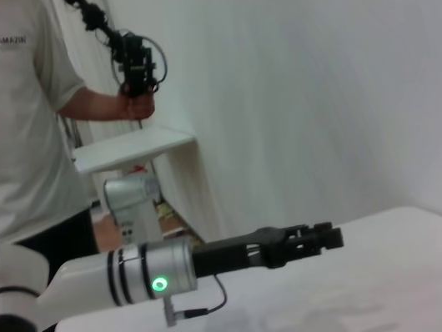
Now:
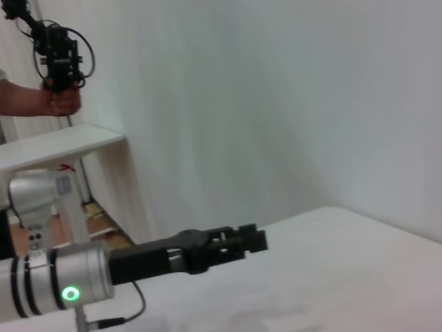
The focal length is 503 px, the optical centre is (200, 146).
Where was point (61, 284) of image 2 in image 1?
[151, 275]
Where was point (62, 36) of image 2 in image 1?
[137, 44]
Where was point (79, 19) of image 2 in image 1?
[149, 26]
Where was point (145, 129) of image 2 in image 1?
[214, 131]
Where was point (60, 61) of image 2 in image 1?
[135, 68]
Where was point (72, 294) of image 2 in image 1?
[160, 284]
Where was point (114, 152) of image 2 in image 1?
[184, 153]
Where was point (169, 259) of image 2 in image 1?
[248, 254]
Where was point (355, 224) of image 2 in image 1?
[432, 224]
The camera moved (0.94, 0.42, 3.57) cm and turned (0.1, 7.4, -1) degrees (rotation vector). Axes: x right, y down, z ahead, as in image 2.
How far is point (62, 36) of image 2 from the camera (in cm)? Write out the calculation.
In image 1: (137, 44)
Lens distortion: small
Without the rotation = (137, 44) rotated by (-0.1, -7.4, 1) degrees = (71, 41)
Disparity in x = 71 - 62 = 9 px, too small to triangulate
Estimated depth ≈ 97.7 cm
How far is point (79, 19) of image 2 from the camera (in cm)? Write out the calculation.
In image 1: (149, 26)
Lens distortion: small
Without the rotation = (149, 26) rotated by (-0.1, -7.4, 1) degrees = (84, 23)
Disparity in x = 84 - 79 = 5 px, too small to triangulate
Estimated depth ≈ 223.0 cm
